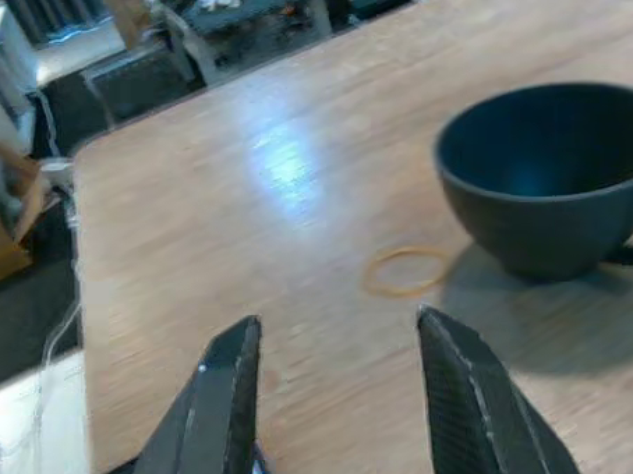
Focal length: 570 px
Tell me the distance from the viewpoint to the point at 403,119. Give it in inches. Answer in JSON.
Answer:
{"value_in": 17.2}
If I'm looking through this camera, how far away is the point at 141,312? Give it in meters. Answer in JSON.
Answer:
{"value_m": 0.335}
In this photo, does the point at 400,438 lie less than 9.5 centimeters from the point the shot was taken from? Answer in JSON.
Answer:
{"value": false}
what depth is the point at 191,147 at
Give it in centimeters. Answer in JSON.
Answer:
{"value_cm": 50.1}
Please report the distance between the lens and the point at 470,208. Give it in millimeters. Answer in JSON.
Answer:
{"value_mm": 247}
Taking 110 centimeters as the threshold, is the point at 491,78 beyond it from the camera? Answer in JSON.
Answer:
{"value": false}
